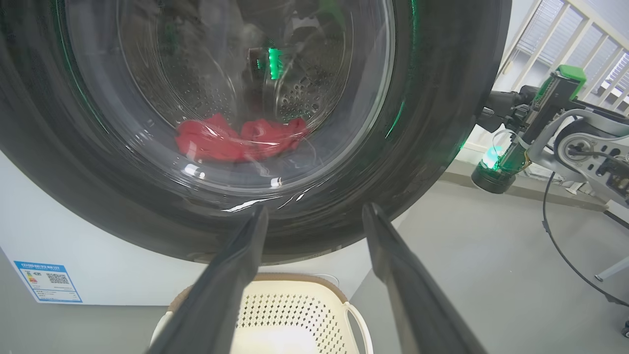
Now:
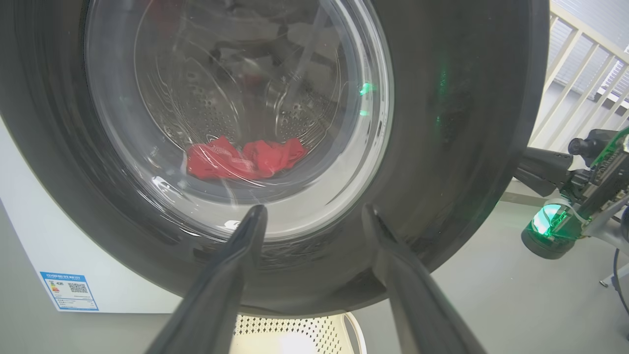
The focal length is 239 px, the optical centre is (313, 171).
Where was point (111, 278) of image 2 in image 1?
[95, 268]
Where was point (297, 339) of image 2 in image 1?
[297, 334]
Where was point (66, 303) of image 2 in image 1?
[45, 294]
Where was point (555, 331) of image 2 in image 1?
[554, 324]
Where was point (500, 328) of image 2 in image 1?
[501, 321]
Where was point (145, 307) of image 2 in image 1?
[133, 299]
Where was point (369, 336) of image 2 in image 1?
[371, 329]
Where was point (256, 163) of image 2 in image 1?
[256, 143]
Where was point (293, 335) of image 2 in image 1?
[292, 329]
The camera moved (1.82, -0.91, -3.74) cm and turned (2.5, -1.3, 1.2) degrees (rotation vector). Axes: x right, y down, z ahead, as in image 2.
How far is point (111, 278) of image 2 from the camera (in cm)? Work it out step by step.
Match in image 1: (95, 268)
Lens distortion: too large to triangulate
Estimated depth ≈ 38.5 cm
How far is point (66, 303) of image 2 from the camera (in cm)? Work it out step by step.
Match in image 1: (45, 294)
Lens distortion: too large to triangulate
Estimated depth ≈ 39.8 cm
